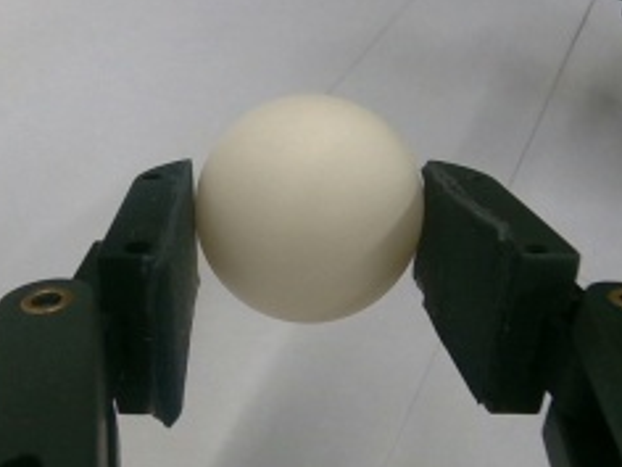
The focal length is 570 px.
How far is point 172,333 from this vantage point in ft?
0.271

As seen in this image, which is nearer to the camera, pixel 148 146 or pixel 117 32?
pixel 148 146

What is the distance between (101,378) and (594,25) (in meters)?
0.401

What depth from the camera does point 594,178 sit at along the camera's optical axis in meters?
0.282

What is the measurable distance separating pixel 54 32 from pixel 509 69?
0.769 feet

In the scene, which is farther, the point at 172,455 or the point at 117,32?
the point at 117,32

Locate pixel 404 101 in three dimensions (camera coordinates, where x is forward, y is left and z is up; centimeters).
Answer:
(28.4, -4.5, 6.4)

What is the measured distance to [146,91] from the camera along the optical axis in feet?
0.802

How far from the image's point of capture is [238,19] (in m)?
0.294

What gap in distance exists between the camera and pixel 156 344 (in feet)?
0.264

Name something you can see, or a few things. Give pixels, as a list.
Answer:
- cream ping-pong ball (312, 207)

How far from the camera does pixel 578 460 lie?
7.4 centimetres

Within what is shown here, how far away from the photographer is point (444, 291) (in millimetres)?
99

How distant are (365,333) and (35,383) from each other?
0.484 ft

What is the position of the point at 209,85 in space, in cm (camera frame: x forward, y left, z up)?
(25.7, 4.6, 6.6)

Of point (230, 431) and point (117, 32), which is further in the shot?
point (117, 32)

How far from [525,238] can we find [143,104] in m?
0.195

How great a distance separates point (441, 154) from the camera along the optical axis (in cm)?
26.7
